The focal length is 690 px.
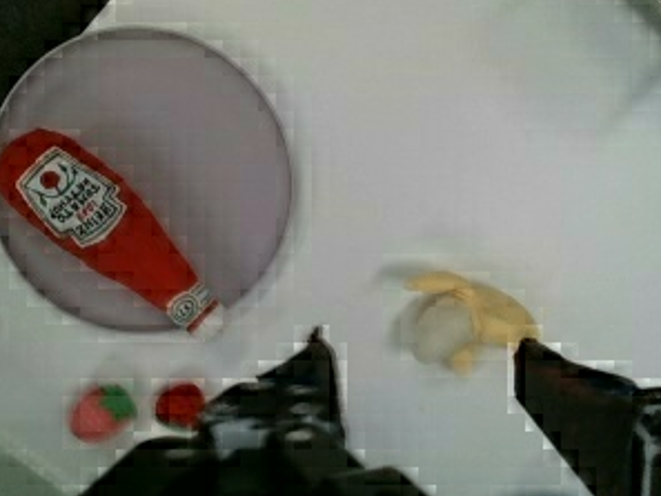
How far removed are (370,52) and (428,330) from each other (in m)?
0.236

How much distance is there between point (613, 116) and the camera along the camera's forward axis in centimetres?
58.5

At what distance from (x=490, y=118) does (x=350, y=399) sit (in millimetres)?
260

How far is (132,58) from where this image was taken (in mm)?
548

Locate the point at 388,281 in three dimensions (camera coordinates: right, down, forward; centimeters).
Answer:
(4.8, 2.8, 57.4)

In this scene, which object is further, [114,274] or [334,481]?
[114,274]

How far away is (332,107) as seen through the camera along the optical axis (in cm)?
56.9

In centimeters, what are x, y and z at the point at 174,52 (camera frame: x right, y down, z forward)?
(-12.7, -15.9, 55.4)

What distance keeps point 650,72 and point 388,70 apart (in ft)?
0.718

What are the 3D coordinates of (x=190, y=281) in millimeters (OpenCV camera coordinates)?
(-110, 26, 532)

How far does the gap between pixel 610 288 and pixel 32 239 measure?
481 mm

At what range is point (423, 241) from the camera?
0.575m

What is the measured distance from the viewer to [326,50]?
0.569 metres

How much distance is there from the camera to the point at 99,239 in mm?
518

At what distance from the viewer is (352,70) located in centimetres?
57.0

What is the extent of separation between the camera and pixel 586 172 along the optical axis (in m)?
0.586

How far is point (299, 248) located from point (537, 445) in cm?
26.0

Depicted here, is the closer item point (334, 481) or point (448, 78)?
point (334, 481)

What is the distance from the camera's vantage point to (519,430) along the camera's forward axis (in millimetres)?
585

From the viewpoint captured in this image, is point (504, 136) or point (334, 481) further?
point (504, 136)

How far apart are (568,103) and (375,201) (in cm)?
18.0
